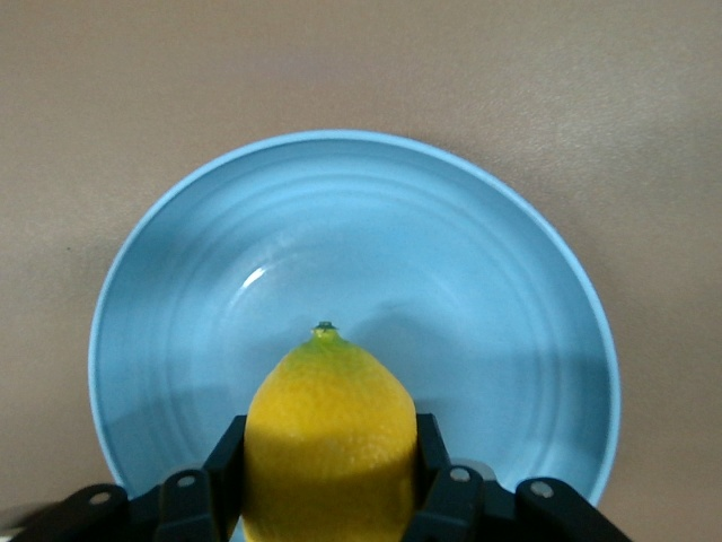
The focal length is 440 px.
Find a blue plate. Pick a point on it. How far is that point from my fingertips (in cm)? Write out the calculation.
Where the fingertips would meet: pixel (334, 431), depth ≈ 16.4 cm
Blue plate: pixel (377, 234), depth ≈ 16.8 cm
Forward = object depth − fingertip depth = 16.8 − 16.4 = 0.4 cm
Right of the fingertips ≈ 1.6 cm
Down from the fingertips ≈ -7.4 cm
Total distance = √(forward² + right² + down²) = √(0.4² + 1.6² + (-7.4)²) = 7.6 cm
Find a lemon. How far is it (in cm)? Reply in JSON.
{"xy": [329, 440], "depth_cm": 12.1}
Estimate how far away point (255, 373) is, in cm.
18.6
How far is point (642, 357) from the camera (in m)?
0.17
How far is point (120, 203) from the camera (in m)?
0.19
